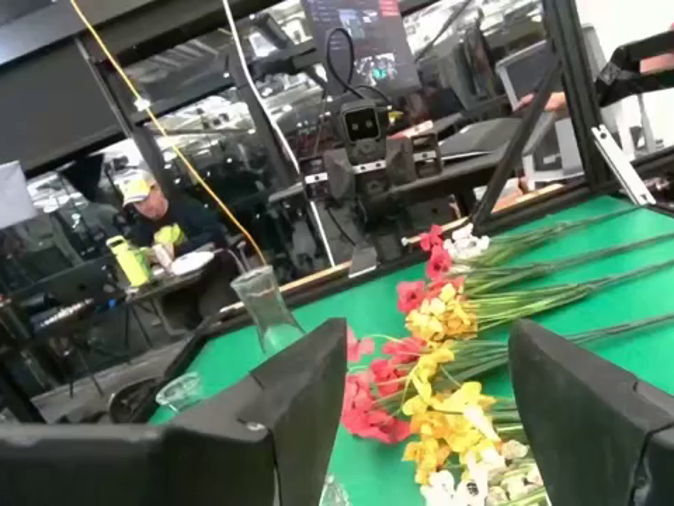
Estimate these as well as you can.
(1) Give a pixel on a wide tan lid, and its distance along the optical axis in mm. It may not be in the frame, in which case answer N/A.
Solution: N/A
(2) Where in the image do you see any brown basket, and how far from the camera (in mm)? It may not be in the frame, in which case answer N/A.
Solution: N/A
